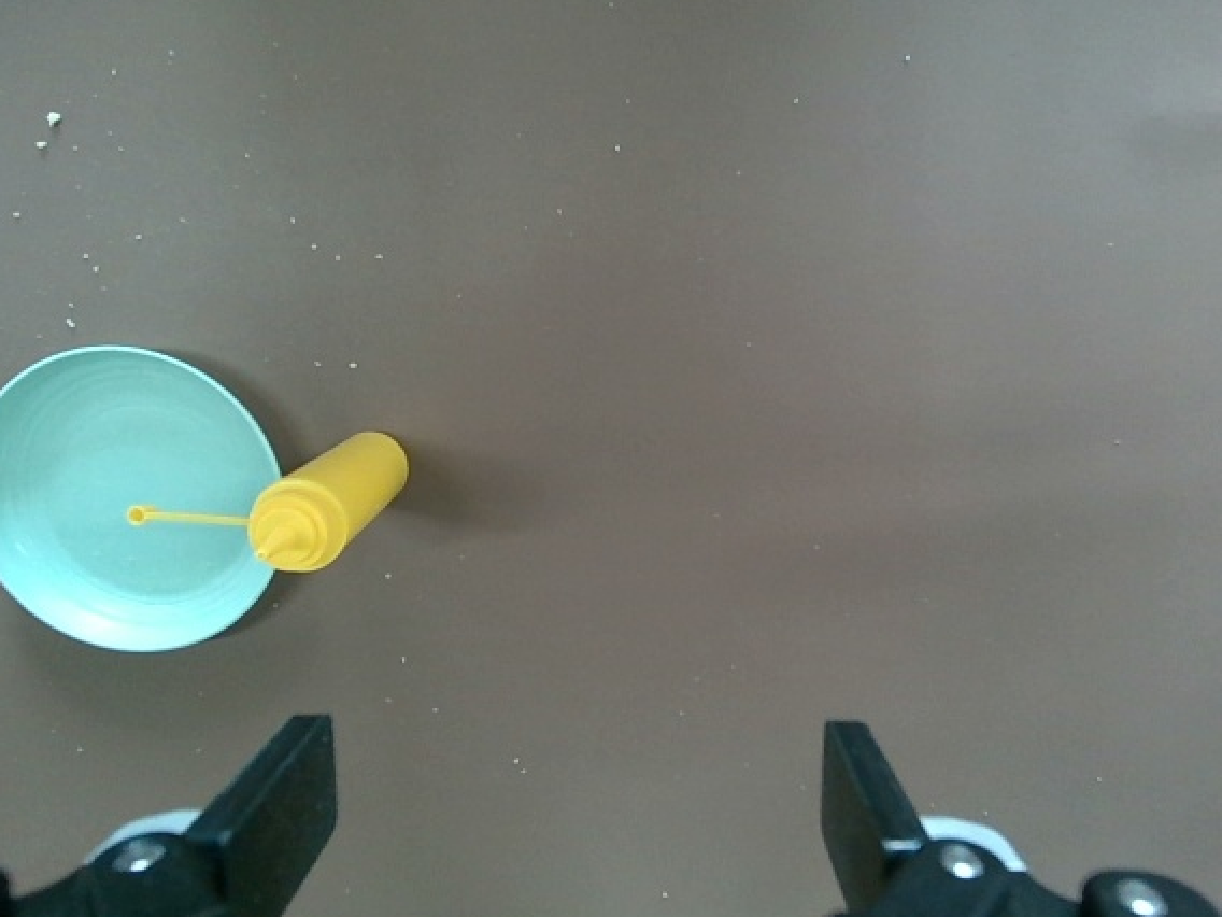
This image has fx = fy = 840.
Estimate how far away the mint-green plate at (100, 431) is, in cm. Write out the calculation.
True size: about 19.9 cm
Opposite edges: (110, 647), (130, 346)
Size in the image = sqrt((130 - 110)^2 + (647 - 346)^2) = 302 px
Depth = focal length * true size / size in the image = 840 * 19.9 / 302 = 55.4 cm
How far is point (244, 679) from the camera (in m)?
0.571
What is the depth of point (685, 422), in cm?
54.4
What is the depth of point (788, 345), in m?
0.536
